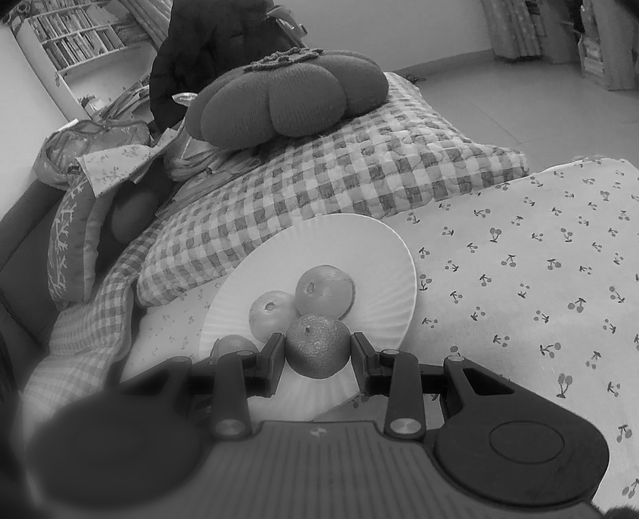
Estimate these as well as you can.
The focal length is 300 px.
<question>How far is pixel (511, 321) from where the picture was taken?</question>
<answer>Approximately 194 mm.</answer>
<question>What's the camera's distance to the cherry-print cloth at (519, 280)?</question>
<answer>Approximately 210 mm.</answer>
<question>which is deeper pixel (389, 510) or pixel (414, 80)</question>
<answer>Pixel (414, 80).</answer>
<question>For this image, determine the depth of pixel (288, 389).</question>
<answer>Approximately 219 mm.</answer>
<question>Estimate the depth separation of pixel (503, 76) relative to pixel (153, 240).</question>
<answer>Approximately 688 mm.</answer>
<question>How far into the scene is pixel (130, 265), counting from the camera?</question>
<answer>Approximately 499 mm.</answer>
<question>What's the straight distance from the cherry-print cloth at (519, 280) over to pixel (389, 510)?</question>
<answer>Approximately 240 mm.</answer>
